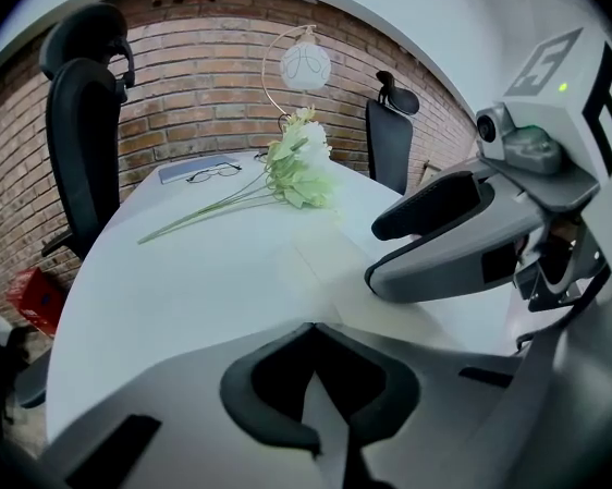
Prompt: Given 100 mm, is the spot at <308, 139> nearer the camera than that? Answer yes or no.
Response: No

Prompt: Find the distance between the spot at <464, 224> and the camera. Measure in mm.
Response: 53 mm

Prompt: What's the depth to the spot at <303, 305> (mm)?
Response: 128 mm

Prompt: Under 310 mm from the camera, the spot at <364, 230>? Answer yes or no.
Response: Yes

